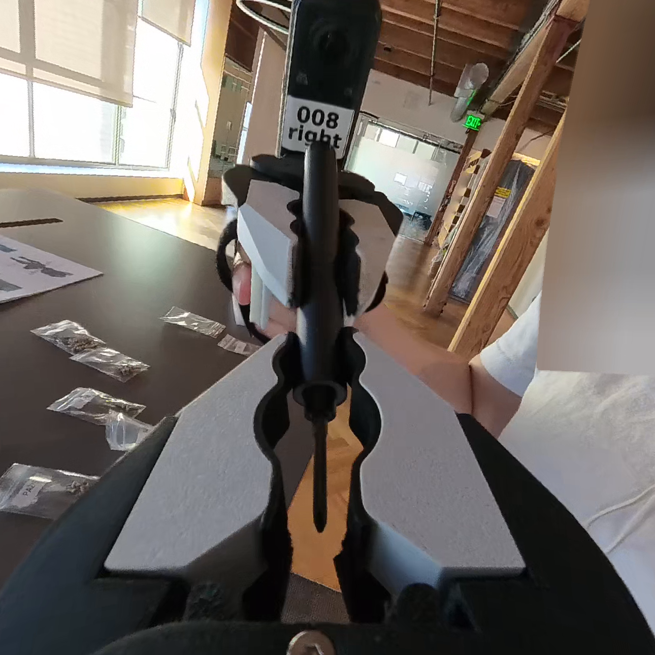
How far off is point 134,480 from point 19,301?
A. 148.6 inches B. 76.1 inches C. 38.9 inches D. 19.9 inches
D
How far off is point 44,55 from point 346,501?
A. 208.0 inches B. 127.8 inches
A
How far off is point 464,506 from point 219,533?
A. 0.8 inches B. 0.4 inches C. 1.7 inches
C
